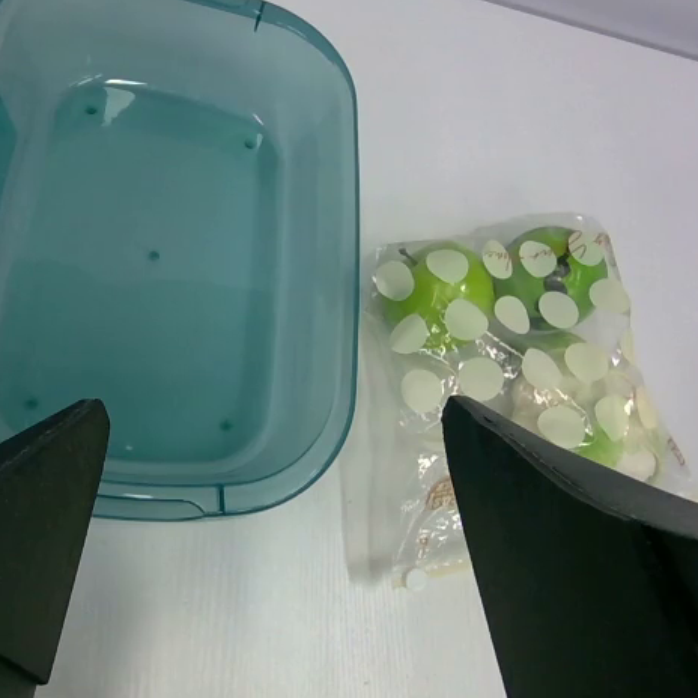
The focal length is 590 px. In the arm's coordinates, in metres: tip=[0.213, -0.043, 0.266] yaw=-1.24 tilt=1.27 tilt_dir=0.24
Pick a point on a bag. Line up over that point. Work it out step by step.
Bag: pixel (518, 367)
Where the gripper would land: (184, 496)
Gap right in the image ≈ 0.217 m
Gap up in the image ≈ 0.089 m
Image right, in the arm's axes = (cos(yaw), sin(yaw)) = (cos(-1.24), sin(-1.24)) = (0.325, -0.946)
Image up, in the arm's axes = (-sin(yaw), cos(yaw)) = (0.946, 0.325)
Move = gap right * image right + gap up * image up = 0.217 * (0.325, -0.946) + 0.089 * (0.946, 0.325) = (0.155, -0.176) m
Goal = tip + move = (0.213, -0.043) + (0.155, -0.176) = (0.368, -0.219) m
Distance to move = sqrt(0.155^2 + (-0.176)^2) = 0.235 m
Already lined up (within 0.02 m)? 0.235 >= 0.02, so no
